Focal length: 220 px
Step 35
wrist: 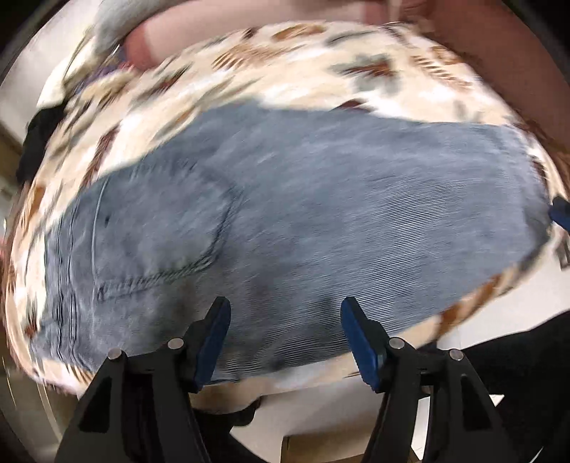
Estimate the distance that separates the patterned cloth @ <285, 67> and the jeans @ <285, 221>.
approx. 268 mm
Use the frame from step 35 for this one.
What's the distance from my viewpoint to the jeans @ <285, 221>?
approx. 148 mm
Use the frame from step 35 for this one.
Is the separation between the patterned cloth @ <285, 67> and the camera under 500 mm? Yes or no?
yes
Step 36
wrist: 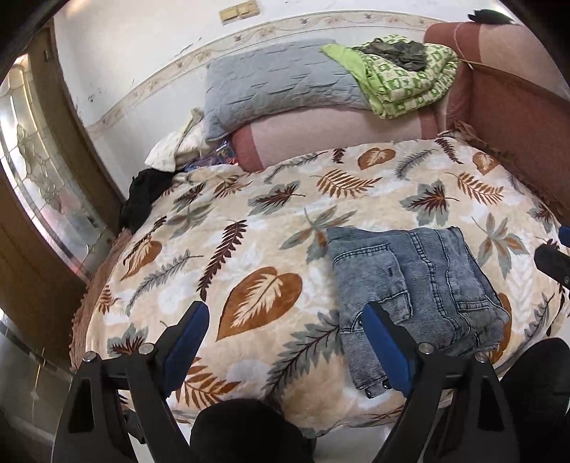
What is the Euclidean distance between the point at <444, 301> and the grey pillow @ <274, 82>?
approx. 765 mm
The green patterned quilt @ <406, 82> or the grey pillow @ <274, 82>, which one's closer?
the green patterned quilt
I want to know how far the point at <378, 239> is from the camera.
approx. 294 mm
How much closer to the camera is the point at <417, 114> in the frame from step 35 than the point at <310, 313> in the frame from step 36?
110 mm
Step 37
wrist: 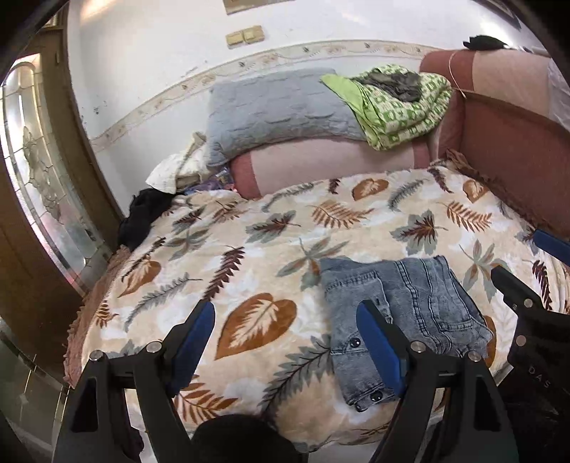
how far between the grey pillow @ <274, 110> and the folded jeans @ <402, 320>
approx. 748 mm
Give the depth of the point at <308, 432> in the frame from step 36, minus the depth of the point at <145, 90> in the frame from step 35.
-79 mm
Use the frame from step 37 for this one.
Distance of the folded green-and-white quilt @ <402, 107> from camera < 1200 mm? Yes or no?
yes
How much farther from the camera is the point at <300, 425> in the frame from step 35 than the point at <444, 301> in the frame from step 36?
226 mm
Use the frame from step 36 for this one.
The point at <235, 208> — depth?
approx. 583 mm
